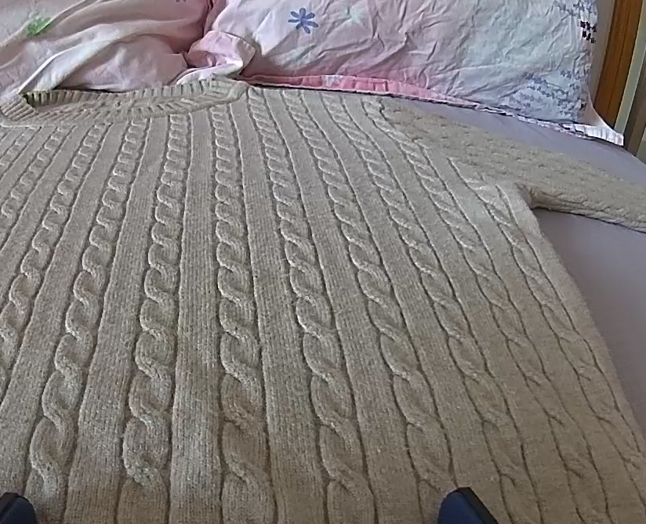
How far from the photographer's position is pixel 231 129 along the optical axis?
30.1cm

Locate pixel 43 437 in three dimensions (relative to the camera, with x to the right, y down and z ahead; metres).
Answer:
(-0.072, 0.044, 0.102)

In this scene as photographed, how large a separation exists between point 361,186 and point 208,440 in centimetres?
16.2

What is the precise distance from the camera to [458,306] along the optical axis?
166 millimetres

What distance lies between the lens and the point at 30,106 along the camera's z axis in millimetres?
339

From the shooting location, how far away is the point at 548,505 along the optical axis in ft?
0.337

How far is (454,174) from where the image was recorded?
10.46 inches

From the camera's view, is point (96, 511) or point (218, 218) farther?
point (218, 218)

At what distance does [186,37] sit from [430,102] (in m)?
0.245

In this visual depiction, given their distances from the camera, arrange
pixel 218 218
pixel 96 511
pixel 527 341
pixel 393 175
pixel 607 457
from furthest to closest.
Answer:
1. pixel 393 175
2. pixel 218 218
3. pixel 527 341
4. pixel 607 457
5. pixel 96 511

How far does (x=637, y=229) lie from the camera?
0.945ft

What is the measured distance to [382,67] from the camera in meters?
0.441

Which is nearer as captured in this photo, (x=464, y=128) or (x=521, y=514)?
(x=521, y=514)

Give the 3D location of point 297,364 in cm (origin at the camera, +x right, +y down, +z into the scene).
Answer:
(-0.7, 2.9, 13.5)

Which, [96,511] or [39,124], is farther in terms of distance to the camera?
[39,124]

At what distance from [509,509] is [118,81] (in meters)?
0.421

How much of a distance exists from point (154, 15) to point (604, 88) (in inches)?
24.85

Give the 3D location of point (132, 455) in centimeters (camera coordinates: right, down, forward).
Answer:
(-4.6, 4.6, 10.3)

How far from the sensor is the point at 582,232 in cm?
26.4

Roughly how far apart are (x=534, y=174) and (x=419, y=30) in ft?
0.637

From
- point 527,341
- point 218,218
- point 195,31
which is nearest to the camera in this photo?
point 527,341

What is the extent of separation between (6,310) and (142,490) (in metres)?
0.091

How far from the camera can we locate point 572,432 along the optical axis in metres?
0.123
